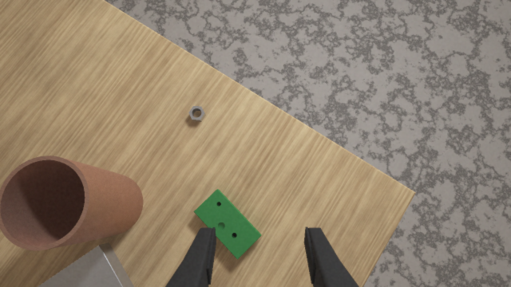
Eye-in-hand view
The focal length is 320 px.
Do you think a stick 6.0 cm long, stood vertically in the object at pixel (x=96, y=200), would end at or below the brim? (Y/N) Y.
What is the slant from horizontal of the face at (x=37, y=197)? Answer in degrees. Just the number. 89
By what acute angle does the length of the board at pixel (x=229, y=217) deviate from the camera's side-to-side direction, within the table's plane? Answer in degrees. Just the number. 46
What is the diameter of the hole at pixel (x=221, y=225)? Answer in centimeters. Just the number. 0.7
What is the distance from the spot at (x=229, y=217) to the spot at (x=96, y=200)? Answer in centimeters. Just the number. 13.2
